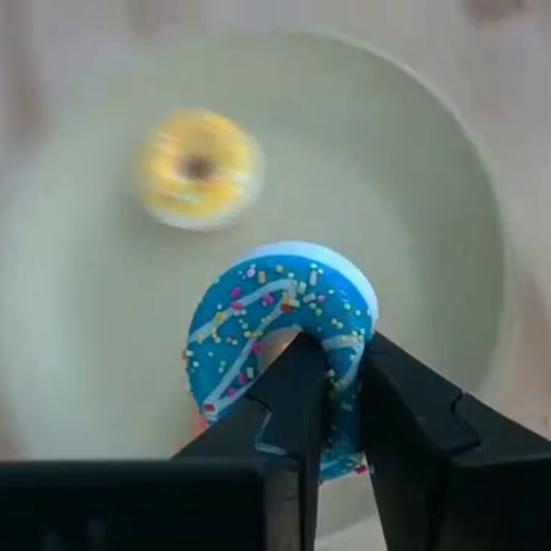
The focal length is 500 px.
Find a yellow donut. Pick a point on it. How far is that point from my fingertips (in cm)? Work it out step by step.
Where the fingertips would meet: at (350, 360), depth ~ 10.9 cm
Yellow donut: at (196, 170), depth ~ 19.0 cm
Ahead = object depth - fingertip depth = 19.0 - 10.9 = 8.1 cm
Right of the fingertips ~ -5.0 cm
Down from the fingertips ~ -5.8 cm
Distance = sqrt(ahead**2 + right**2 + down**2) = sqrt(8.1**2 + (-5.0)**2 + (-5.8)**2) = 11.1 cm
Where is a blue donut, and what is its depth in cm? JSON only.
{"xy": [294, 285], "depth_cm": 9.3}
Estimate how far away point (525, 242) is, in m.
0.191
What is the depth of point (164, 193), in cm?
19.1
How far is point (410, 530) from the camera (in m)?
0.077
